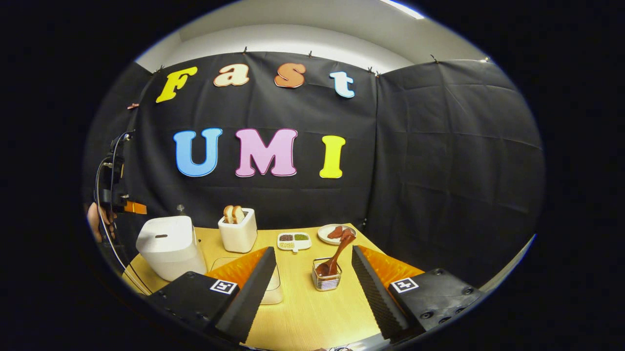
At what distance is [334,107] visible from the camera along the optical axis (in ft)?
3.26

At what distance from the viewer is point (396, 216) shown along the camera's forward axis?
936mm

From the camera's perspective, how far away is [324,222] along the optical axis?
3.469 ft

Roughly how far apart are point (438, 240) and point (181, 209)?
1.42 metres

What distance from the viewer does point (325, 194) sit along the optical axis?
1034 millimetres

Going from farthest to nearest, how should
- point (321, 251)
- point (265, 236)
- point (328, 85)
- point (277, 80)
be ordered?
1. point (328, 85)
2. point (277, 80)
3. point (265, 236)
4. point (321, 251)

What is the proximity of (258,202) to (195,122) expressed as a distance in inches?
26.97

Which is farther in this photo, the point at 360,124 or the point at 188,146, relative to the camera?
the point at 360,124

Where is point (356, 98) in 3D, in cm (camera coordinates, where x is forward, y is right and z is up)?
(105.5, 33.7, 72.5)

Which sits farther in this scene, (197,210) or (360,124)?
(360,124)

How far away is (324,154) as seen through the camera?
1.00 metres

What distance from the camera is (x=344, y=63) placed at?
100.5 centimetres

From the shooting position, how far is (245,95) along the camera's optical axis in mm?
762

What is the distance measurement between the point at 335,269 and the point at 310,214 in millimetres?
618

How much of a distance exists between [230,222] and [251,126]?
60.4cm

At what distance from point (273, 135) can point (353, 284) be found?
92.1 cm

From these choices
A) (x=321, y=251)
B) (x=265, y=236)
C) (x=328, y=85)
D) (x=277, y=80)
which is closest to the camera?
(x=321, y=251)

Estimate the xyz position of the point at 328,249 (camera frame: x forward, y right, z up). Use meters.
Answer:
(0.640, 0.067, -0.361)

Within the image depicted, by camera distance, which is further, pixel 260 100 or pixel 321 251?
pixel 260 100

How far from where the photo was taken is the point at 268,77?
79.4 centimetres

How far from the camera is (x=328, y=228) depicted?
32.70 inches

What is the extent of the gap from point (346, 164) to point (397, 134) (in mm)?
454

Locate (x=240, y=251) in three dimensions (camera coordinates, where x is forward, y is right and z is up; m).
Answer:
(0.552, -0.310, -0.348)
